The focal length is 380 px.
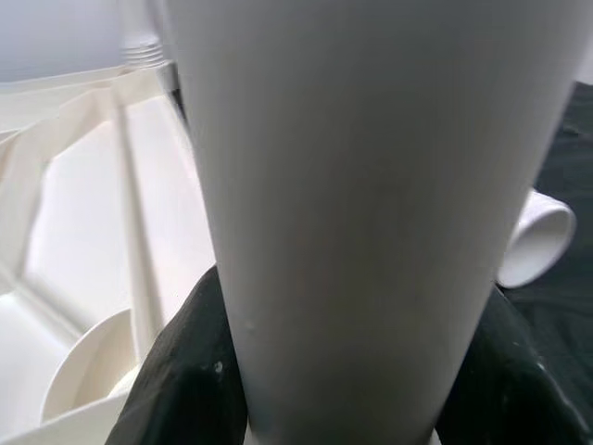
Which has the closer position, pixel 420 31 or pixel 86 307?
pixel 420 31

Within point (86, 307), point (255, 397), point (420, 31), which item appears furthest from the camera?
point (86, 307)

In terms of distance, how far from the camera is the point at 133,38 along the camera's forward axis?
42.8cm

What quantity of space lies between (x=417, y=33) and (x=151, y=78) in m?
0.463

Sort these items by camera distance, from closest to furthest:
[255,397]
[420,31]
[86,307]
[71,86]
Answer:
1. [420,31]
2. [255,397]
3. [86,307]
4. [71,86]

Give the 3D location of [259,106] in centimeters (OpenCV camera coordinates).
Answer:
(-0.5, -1.4, 4.6)

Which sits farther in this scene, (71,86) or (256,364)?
(71,86)

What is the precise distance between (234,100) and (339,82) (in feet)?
0.044

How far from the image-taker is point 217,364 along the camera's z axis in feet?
0.181

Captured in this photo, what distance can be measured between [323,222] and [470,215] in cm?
2.0

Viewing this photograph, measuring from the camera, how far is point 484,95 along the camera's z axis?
0.140ft

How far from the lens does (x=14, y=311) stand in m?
0.204

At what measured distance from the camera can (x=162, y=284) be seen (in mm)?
203

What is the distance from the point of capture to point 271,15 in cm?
4.1

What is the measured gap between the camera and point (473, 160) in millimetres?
47

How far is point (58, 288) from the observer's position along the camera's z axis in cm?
22.0

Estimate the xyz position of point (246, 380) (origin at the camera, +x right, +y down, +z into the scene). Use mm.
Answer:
(-8, 26, 60)

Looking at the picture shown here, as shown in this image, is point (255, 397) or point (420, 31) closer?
point (420, 31)

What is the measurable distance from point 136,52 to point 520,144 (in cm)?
47.6

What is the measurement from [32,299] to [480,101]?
24.8 centimetres

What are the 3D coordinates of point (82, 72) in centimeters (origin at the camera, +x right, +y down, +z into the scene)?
(-26.2, -17.7, 45.7)

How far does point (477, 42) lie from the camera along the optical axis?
0.132 feet
